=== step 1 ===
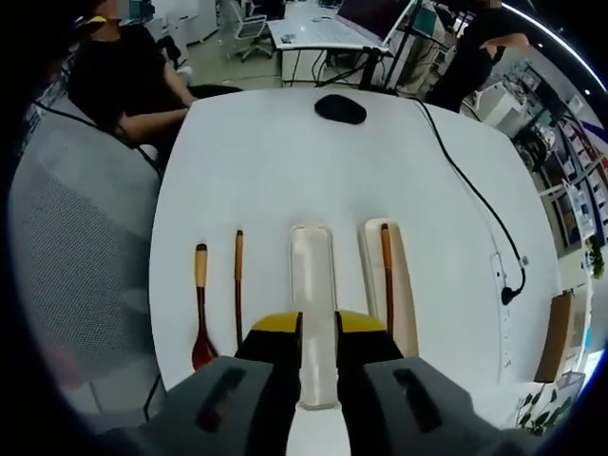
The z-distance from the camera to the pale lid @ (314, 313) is 0.22 m.
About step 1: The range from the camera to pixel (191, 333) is 0.19 m.
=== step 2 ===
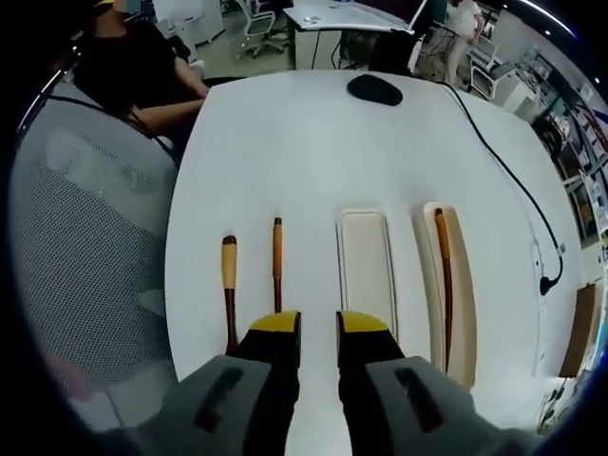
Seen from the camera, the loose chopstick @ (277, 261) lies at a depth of 0.19 m.
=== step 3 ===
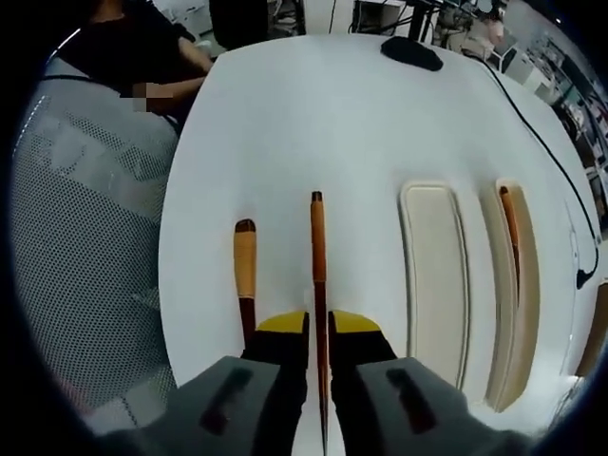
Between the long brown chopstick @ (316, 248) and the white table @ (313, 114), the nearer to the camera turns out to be the long brown chopstick.
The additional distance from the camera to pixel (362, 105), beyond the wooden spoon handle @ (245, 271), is 0.05 m.
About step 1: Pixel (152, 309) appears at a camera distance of 0.19 m.
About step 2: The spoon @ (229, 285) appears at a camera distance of 0.18 m.
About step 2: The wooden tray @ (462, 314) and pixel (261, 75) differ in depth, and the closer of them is the wooden tray @ (462, 314).
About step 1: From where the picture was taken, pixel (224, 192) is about 0.27 m away.
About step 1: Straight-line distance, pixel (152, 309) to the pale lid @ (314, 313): 0.22 m.
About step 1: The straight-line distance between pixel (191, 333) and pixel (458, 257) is 0.41 m.
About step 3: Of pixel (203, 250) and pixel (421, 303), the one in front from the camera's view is pixel (421, 303).
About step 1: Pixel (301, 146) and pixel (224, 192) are 0.14 m apart.
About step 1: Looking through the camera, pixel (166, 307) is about 0.19 m away.
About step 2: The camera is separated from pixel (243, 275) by 0.19 m.
